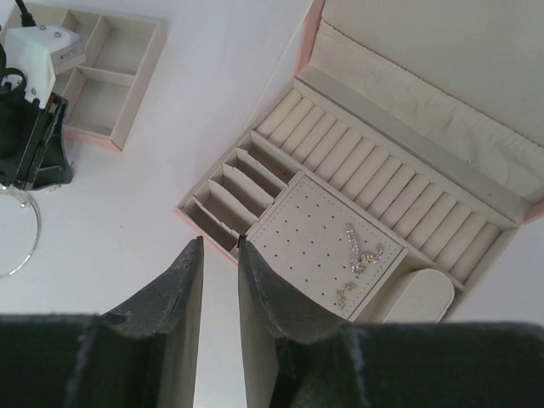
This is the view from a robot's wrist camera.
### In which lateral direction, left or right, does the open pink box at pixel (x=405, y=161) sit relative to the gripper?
The open pink box at pixel (x=405, y=161) is positioned to the gripper's right.

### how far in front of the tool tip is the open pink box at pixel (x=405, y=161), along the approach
The forward offset of the open pink box at pixel (x=405, y=161) from the gripper's fingertips along the gripper's pointing direction is 14.8 centimeters.

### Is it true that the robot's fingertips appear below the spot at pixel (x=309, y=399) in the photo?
No.

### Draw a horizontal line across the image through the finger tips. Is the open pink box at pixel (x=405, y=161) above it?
Yes.

